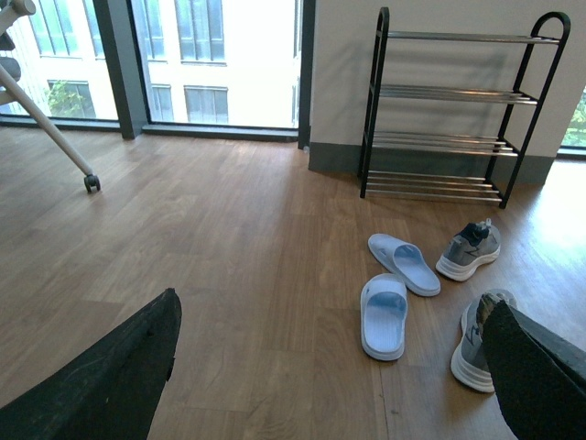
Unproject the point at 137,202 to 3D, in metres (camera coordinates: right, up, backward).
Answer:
(-0.545, 0.081, -1.282)

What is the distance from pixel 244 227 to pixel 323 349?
505mm

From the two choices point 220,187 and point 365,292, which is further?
point 220,187

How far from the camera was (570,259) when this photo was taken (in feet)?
3.130

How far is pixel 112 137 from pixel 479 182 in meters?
1.802

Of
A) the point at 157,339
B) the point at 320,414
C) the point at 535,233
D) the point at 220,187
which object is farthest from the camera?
the point at 220,187

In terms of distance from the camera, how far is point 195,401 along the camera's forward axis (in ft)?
2.072

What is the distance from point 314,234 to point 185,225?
40.3cm

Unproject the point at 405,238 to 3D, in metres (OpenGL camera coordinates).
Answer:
(0.324, -0.040, -1.056)

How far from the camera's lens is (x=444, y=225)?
1118mm

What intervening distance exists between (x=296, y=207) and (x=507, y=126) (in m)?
0.828

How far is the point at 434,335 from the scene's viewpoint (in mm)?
758

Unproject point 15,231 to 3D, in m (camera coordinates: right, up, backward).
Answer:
(-0.863, -0.020, -1.124)

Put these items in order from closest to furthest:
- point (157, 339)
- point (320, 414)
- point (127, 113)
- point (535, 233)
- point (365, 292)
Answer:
point (157, 339), point (320, 414), point (365, 292), point (535, 233), point (127, 113)

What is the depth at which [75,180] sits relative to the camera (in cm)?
146.0

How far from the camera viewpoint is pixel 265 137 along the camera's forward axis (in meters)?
1.809

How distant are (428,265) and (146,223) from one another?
0.848m

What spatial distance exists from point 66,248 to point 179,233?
317mm

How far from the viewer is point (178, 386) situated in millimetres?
656

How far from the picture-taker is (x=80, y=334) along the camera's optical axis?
0.753 m

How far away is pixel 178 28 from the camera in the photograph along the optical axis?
1743 millimetres

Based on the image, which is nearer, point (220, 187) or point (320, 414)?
point (320, 414)

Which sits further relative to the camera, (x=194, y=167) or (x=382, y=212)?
(x=194, y=167)
